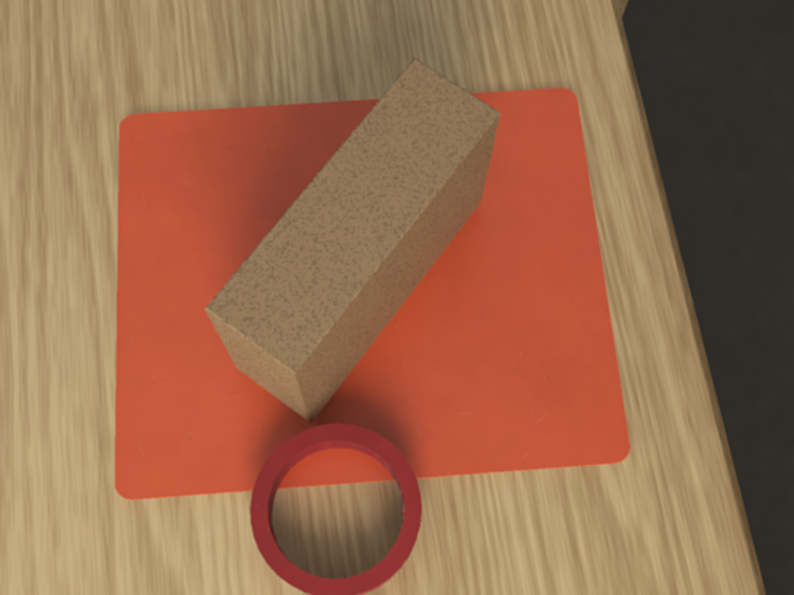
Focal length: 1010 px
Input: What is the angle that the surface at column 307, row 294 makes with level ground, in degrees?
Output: 0
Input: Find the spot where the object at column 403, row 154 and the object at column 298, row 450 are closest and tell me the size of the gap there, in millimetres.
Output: 8
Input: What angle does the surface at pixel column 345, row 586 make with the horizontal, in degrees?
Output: 0
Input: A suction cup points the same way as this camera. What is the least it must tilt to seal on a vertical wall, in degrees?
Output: 71
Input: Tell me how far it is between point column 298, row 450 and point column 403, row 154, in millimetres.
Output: 178
